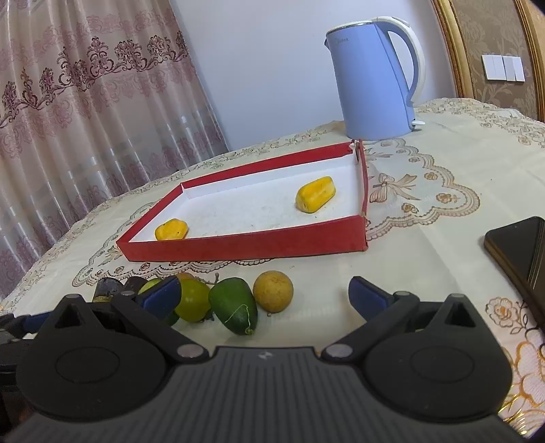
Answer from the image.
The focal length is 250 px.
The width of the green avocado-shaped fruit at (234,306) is 29 mm.
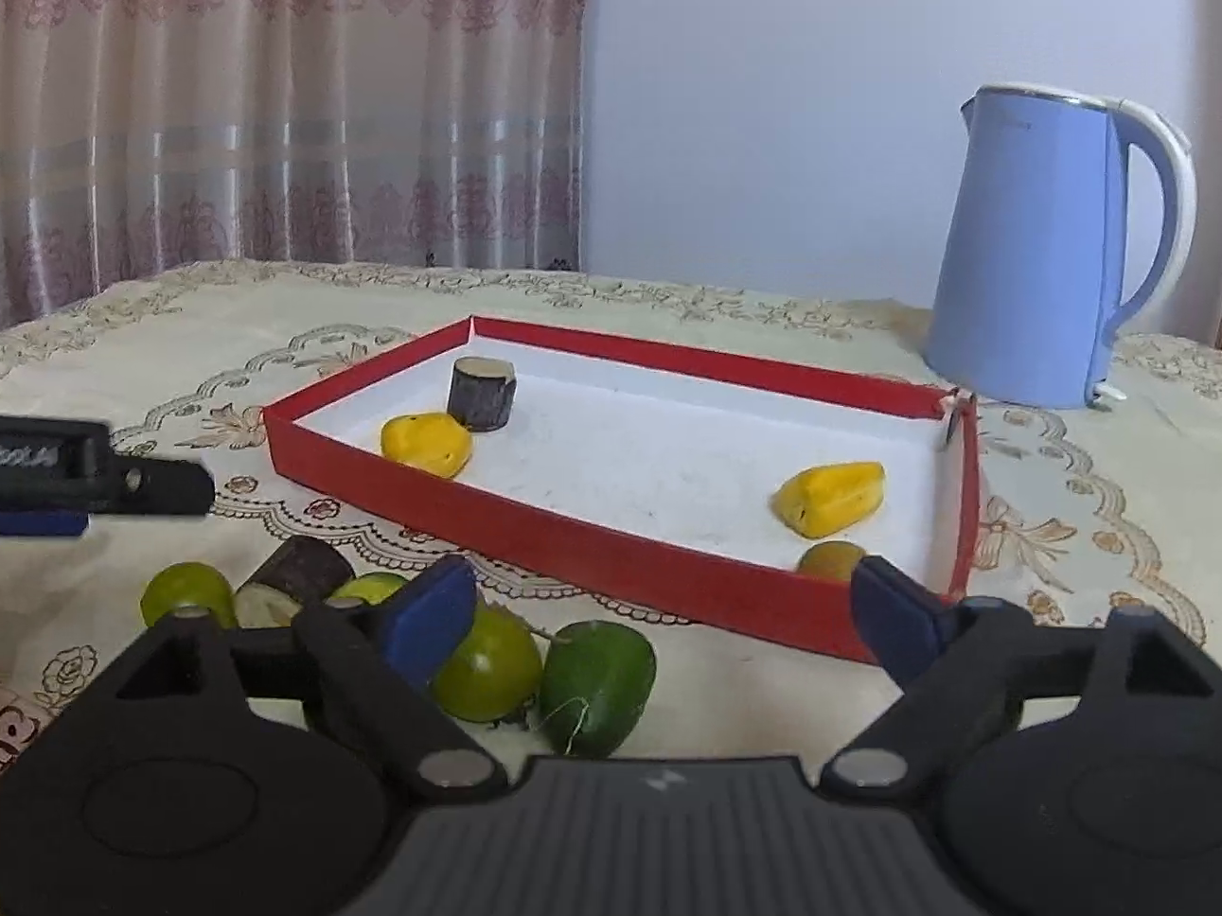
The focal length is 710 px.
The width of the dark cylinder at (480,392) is 34 mm.
